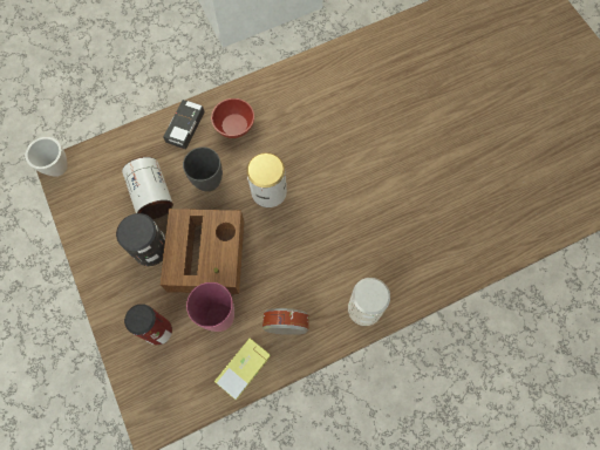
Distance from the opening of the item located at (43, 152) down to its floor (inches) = 2.5
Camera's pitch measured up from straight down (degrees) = 20
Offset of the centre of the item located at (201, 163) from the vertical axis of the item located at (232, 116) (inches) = 5.6
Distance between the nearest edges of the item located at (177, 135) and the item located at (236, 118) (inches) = 1.2
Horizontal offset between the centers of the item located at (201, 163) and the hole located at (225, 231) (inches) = 5.6
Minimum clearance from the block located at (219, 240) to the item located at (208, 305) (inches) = 0.5
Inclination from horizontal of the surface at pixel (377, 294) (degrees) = 0
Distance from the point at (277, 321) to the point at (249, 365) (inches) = 4.3
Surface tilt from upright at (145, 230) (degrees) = 90
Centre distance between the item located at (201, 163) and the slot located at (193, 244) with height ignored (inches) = 6.3
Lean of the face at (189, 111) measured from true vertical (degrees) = 90
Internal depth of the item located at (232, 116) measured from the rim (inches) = 1.4
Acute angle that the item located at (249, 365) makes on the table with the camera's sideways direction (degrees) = 52
